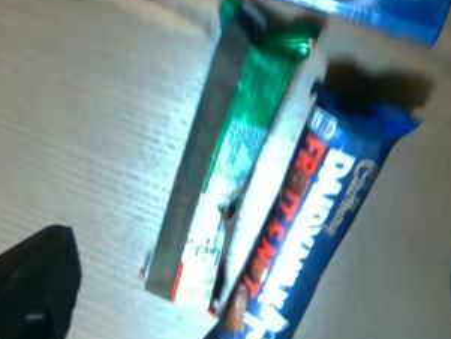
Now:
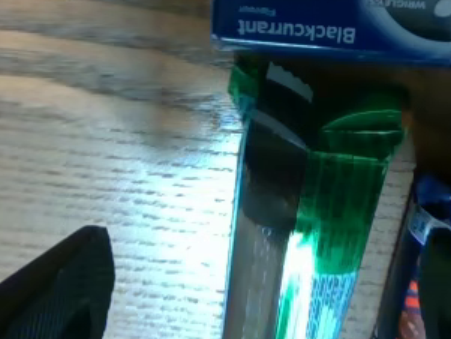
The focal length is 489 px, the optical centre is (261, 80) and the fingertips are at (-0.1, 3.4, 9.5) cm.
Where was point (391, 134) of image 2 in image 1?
[302, 52]
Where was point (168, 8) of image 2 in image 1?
out of view
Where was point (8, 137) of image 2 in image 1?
[84, 15]
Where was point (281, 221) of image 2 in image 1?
[228, 88]
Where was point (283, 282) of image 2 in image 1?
[223, 127]
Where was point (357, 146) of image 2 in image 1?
[281, 53]
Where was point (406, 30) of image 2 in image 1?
out of view
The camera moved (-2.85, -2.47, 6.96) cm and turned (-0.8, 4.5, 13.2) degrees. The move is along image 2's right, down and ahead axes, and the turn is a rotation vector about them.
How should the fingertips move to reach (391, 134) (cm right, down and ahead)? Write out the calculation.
Same point in image 1: (302, 52)
Lens distortion: small
Without the rotation = (302, 52) rotated by (0.8, -4.5, -13.2) degrees = (256, 41)
Disparity in x = 256 - 391 = -135 px
Pixels from centre = 256 - 261 = -5 px
Depth = (focal length * move right - pixels from centre * move ahead) / disparity = (489 * (-2.85) - (-5) * 6.96) / (-135) = (-1393.65 - (-34.8)) / (-135) = -1358.85 / (-135) = 10.1 cm
Right of the camera = (x - centre x) * depth / focal length = (391 - 261) * 10.1 / 489 = 2.7 cm
Down from the camera = (y - centre y) * depth / focal length = (134 - 80) * 10.1 / 489 = 1.1 cm
Offset = (right, down, depth) - fingertips = (2.7, 1.1, 10.1) - (-0.1, 3.4, 9.5) = (2.8, -2.3, 0.6) cm
Is that point where the fingertips would close? no
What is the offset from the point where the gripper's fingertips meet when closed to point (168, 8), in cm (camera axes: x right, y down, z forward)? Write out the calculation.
Same point in image 1: out of view, so can't triangulate
Depth by eye ~ 10.9 cm
Right of the camera = (x - centre x) * depth / focal length = (168 - 261) * 10.9 / 489 = -2.1 cm
Down from the camera = (y - centre y) * depth / focal length = (8 - 80) * 10.9 / 489 = -1.6 cm
Offset = (right, down, depth) - fingertips = (-2.1, -1.6, 10.9) - (-0.1, 3.4, 9.5) = (-2.0, -5.0, 1.4) cm
Is that point where the fingertips would close? no
